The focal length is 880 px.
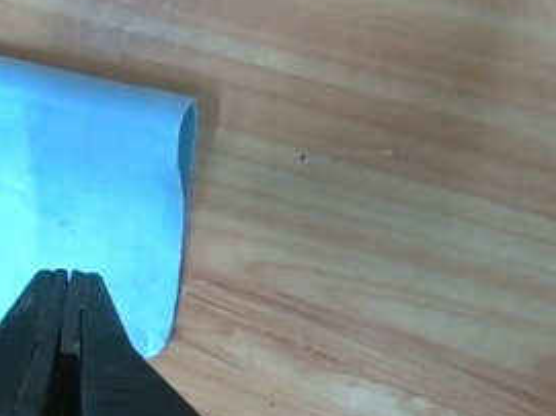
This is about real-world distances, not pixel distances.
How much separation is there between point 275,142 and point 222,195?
16 millimetres

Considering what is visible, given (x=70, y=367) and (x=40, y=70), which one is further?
(x=40, y=70)

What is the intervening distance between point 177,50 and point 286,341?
6.4cm

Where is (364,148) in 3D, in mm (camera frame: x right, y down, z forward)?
(14, -11, 160)

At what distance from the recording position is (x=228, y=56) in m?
0.16

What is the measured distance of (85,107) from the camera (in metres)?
0.16

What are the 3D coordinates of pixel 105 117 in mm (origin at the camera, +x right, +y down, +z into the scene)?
(-32, -17, 162)

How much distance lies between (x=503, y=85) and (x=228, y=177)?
0.166 feet

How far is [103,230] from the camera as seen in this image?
0.585ft

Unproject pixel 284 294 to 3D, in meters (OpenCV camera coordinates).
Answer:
(0.000, 0.017, 0.179)

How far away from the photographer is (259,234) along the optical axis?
0.568 ft

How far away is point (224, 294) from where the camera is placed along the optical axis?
0.18 m

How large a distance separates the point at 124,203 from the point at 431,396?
0.233ft

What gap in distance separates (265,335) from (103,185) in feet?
0.15

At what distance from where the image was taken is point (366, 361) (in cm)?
18.2

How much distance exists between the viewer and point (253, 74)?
0.16m

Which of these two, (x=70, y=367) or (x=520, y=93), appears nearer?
(x=70, y=367)

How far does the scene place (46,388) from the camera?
0.294 ft

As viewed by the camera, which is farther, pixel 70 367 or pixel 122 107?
pixel 122 107

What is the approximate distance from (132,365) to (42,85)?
3.23 inches

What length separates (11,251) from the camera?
187 mm
